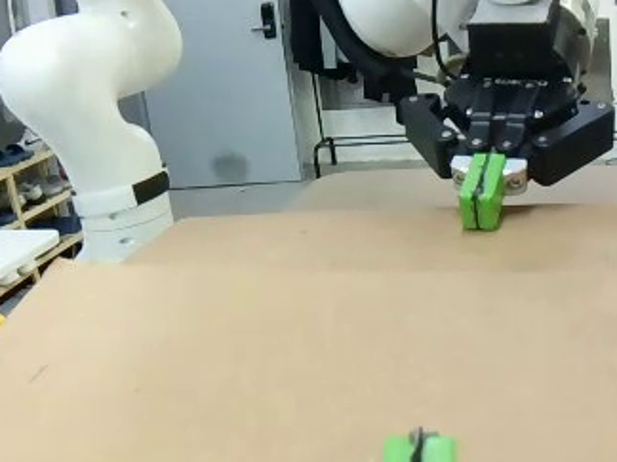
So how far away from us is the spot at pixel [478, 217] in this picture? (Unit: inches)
12.6 inches.
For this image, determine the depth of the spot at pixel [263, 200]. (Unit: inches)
149.6 inches.
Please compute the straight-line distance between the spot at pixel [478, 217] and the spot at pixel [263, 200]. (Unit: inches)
137.8 inches.
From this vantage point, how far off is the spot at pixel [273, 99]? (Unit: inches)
153.7 inches.
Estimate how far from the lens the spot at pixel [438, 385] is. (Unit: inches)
8.0 inches.
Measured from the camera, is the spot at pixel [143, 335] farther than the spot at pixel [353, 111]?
No.
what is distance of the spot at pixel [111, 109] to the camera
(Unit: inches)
28.0 inches.
